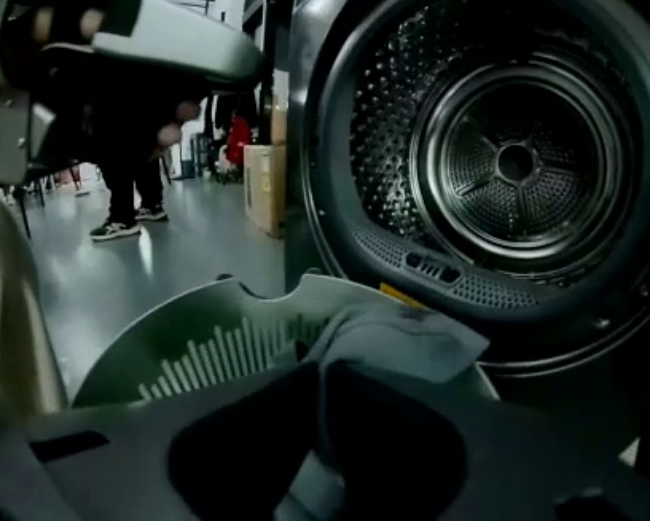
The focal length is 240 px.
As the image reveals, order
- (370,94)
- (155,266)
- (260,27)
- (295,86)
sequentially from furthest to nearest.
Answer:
(260,27)
(155,266)
(370,94)
(295,86)

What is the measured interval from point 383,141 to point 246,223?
1134 mm

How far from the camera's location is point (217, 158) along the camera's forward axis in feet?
9.508

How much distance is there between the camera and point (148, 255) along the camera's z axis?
3.376ft

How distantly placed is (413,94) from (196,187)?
2.907 metres

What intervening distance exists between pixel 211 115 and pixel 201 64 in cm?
363.8

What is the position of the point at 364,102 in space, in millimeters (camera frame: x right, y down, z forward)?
(89, -353, 470)

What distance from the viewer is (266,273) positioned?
3.148 ft

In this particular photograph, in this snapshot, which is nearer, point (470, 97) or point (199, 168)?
point (470, 97)

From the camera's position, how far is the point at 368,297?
0.962 feet

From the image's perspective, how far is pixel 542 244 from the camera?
0.465m

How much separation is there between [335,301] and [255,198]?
1.216 metres

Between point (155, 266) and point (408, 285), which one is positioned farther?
point (155, 266)

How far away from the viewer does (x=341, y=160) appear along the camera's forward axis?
0.373m

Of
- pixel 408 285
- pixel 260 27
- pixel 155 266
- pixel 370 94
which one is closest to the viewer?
pixel 408 285

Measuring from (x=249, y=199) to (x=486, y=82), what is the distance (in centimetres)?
136.9

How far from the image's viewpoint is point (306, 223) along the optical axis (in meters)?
0.406

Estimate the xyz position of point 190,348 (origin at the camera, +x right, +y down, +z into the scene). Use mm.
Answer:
(-166, 110, 267)

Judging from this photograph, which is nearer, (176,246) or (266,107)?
(176,246)

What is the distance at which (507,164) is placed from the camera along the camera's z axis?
49.0cm

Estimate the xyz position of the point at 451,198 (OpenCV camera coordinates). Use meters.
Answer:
(0.369, -0.177, 0.634)

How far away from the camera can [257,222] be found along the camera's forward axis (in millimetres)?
1419

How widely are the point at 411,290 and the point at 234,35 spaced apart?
29.2cm
